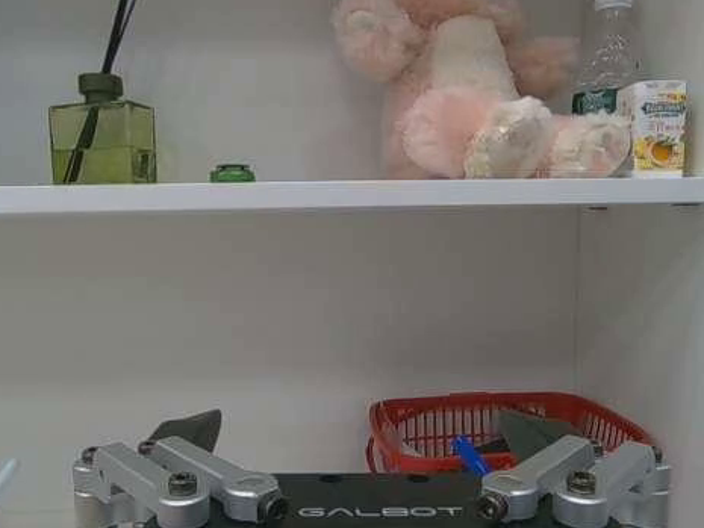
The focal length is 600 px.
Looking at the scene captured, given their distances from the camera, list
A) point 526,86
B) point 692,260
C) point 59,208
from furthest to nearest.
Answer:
1. point 526,86
2. point 692,260
3. point 59,208

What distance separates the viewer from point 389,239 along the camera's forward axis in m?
0.668

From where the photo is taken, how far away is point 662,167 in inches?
19.34

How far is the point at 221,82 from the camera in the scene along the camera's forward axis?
637mm

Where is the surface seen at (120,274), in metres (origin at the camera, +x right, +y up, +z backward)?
(-0.251, -0.012, -0.636)

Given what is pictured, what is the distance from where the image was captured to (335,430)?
0.675 meters

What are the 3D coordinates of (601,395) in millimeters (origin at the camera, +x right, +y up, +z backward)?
(270, -143, -650)

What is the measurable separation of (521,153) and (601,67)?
7.00 inches

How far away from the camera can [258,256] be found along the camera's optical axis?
652 mm

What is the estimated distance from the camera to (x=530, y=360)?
69.9 centimetres

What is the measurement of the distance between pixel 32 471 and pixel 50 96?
408 millimetres

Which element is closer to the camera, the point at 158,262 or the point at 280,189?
the point at 280,189

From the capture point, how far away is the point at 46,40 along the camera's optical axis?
0.610 meters

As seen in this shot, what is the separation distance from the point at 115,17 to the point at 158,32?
2.51 inches

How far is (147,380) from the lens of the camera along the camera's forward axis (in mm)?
647

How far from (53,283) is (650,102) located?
59.6 cm

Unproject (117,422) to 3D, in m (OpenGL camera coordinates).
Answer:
(-0.261, -0.177, -0.646)

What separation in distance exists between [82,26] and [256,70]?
0.183m

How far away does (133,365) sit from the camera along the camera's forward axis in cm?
64.4

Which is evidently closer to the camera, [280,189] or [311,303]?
[280,189]

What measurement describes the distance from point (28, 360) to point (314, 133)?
397 millimetres

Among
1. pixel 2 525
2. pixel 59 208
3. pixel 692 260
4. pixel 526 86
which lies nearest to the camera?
pixel 59 208
